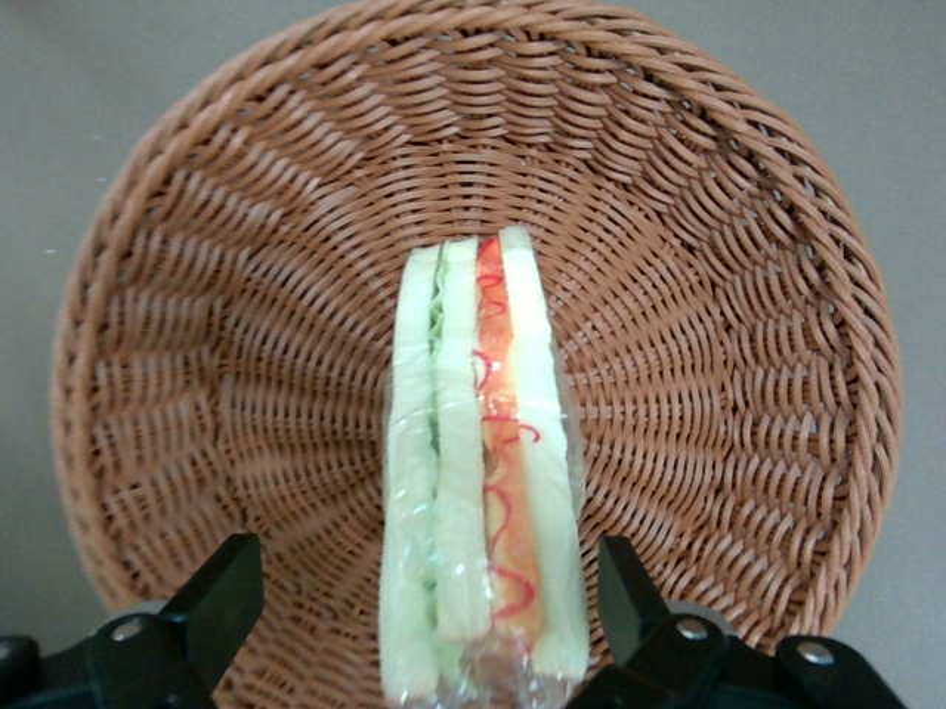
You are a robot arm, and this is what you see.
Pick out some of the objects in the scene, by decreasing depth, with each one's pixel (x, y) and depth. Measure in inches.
1. brown wicker basket: [720, 318]; 9.2 in
2. wrapped sandwich: [482, 594]; 5.2 in

